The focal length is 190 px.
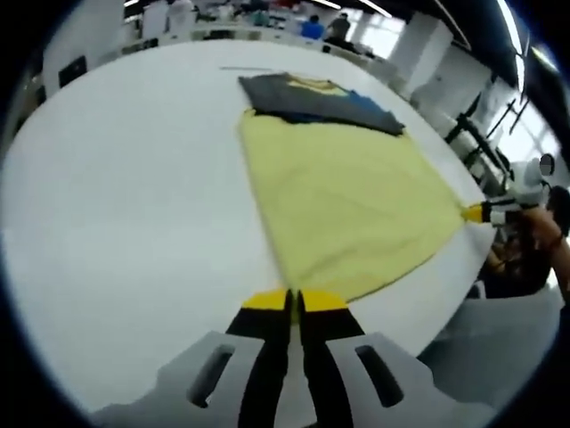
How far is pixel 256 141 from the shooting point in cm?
19.5

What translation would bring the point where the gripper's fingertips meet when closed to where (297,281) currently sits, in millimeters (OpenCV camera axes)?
(7, 0, 2)

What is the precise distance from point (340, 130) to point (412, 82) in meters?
4.188

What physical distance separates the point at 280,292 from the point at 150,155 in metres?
0.183

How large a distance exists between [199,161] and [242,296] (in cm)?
12.8

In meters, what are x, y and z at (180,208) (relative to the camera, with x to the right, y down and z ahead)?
(-0.089, -0.001, 0.133)

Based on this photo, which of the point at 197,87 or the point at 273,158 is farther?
the point at 197,87

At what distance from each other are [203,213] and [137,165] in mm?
100

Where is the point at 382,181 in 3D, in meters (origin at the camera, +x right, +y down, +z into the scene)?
(0.111, -0.035, 0.212)

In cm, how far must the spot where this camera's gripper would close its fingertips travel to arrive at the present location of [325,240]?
4.6

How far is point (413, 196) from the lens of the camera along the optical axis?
221mm

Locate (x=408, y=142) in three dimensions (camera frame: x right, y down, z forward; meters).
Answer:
(0.245, -0.142, 0.327)

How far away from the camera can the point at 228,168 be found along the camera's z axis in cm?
16.7

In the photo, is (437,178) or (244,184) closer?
(244,184)

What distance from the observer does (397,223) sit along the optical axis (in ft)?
0.593

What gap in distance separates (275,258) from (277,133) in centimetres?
14.9

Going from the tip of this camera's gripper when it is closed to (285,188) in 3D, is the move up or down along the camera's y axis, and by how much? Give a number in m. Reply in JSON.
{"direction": "up", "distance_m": 0.070}

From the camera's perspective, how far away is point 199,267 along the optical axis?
0.114 m

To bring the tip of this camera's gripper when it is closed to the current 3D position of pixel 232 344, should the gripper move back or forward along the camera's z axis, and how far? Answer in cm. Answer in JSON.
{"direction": "back", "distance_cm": 6.8}

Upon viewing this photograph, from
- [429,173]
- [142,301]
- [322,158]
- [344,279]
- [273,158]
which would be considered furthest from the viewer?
[429,173]

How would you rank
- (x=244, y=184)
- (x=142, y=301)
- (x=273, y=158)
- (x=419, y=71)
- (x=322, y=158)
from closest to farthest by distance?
(x=142, y=301) → (x=244, y=184) → (x=273, y=158) → (x=322, y=158) → (x=419, y=71)

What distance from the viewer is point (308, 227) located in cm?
15.3

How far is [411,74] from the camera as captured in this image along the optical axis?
257.4cm

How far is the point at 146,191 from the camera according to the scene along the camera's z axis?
131 mm

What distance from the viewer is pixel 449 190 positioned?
277 mm

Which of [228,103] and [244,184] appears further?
[228,103]
